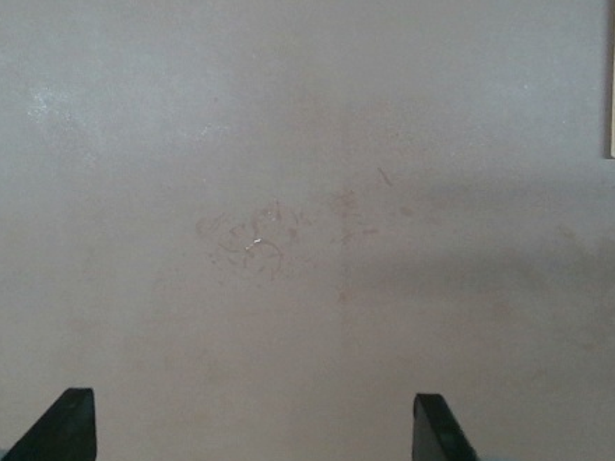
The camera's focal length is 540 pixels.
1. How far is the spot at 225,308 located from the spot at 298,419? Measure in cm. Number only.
15.8
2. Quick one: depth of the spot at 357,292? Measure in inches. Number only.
24.0
